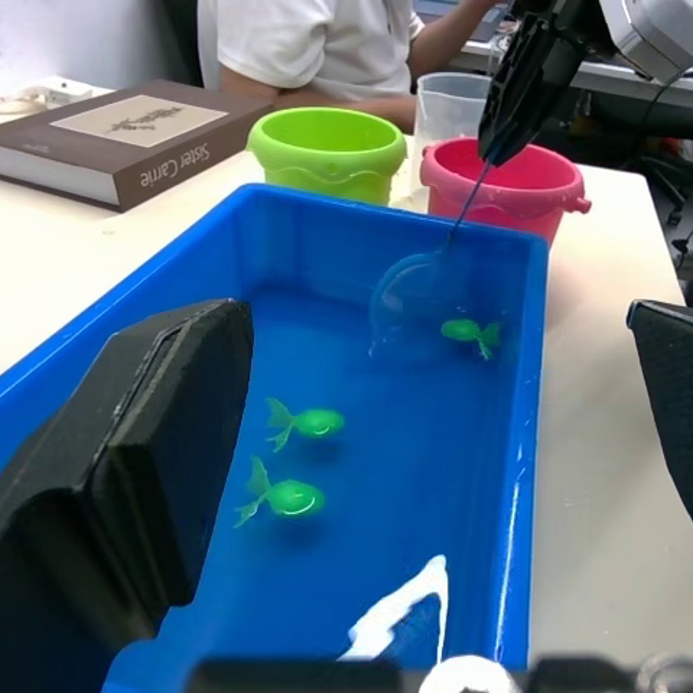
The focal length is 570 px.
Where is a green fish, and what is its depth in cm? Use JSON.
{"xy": [318, 422], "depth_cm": 27.2}
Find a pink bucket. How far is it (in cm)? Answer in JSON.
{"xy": [523, 195], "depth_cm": 32.9}
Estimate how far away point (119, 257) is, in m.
0.421
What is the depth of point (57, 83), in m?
0.672
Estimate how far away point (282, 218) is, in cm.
34.6
